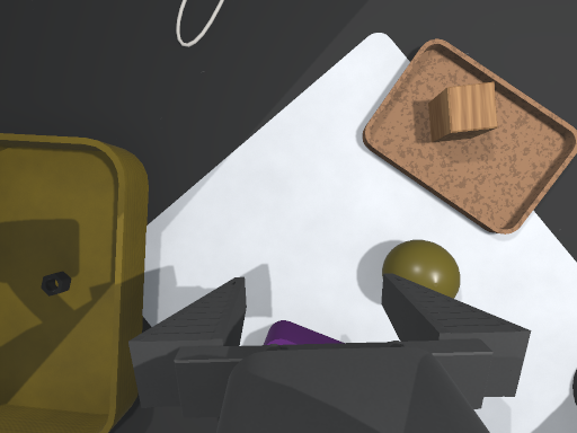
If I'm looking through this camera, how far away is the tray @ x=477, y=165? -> The tray @ x=477, y=165 is at a depth of 24.5 centimetres.
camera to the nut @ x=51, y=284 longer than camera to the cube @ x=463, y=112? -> yep
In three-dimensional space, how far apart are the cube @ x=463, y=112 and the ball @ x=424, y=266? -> The real-world distance between the cube @ x=463, y=112 and the ball @ x=424, y=266 is approximately 12.0 centimetres.
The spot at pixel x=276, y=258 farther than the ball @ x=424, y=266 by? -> In this image, the spot at pixel x=276, y=258 is behind the ball @ x=424, y=266 by roughly 5.9 centimetres.
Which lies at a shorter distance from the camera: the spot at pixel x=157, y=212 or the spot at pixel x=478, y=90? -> From the camera's viewpoint, the closer of the spot at pixel x=157, y=212 and the spot at pixel x=478, y=90 is the spot at pixel x=478, y=90.
